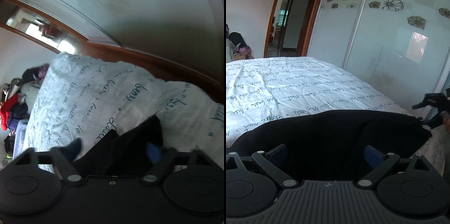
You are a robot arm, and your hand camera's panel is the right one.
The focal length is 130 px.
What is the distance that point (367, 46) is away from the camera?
828 millimetres

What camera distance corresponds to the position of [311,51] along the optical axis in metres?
1.447

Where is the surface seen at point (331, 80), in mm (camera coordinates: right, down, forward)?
(-24, -124, 504)

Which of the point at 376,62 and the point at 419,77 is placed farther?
the point at 376,62

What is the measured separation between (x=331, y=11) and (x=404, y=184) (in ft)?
4.882

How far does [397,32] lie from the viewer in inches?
25.10

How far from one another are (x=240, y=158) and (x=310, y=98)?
0.291 meters

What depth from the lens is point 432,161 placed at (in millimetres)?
272

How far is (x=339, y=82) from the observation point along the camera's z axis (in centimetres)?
51.0

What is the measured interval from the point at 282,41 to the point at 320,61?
3.662 m

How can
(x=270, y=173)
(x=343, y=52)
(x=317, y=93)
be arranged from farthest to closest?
(x=343, y=52), (x=317, y=93), (x=270, y=173)

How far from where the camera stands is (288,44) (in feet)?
11.139

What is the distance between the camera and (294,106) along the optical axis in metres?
0.303

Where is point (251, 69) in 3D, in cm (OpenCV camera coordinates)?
(-35.1, -18.2, 42.0)

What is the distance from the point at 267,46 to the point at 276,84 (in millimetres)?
2374

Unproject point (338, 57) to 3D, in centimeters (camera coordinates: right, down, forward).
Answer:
(0.6, -49.3, 109.4)

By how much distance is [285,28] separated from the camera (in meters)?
3.158

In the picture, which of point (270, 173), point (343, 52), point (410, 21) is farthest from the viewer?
point (343, 52)

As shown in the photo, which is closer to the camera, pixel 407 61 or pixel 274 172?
pixel 274 172

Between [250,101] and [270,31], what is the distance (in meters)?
2.454

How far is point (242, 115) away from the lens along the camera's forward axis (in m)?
0.218

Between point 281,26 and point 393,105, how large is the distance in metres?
4.261

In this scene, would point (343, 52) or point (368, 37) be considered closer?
point (368, 37)
